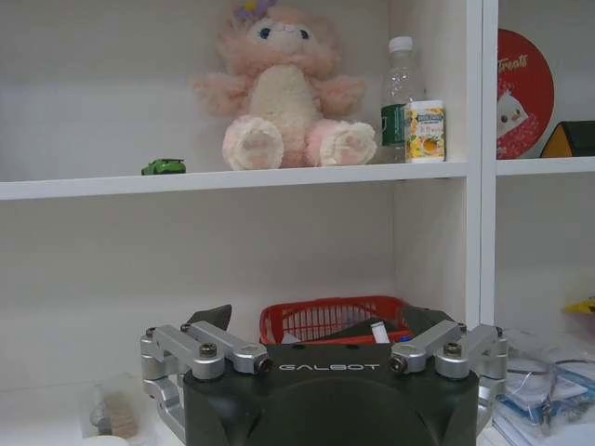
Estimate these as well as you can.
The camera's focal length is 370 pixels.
### Order the tiny green toy @ column 164, row 166 and point column 136, row 159 by distance to the camera: which is closest? Tell me briefly.
Looks like the tiny green toy @ column 164, row 166.

### what is distance of the red basket @ column 297, row 322 to the camera
Tell me briefly.
Close to 670 mm.

### Find the distance between the tiny green toy @ column 164, row 166 and point column 323, row 335. Tell me briefly.
Looks like 408 mm.

